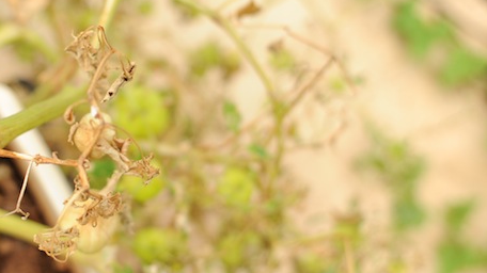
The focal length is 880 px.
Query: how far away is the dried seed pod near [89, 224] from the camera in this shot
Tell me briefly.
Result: Close to 242 millimeters.
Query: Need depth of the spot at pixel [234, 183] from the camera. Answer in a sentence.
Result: I'd estimate 324 millimeters.
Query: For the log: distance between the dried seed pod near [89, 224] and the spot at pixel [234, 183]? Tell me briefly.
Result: Around 93 millimeters, point to point.
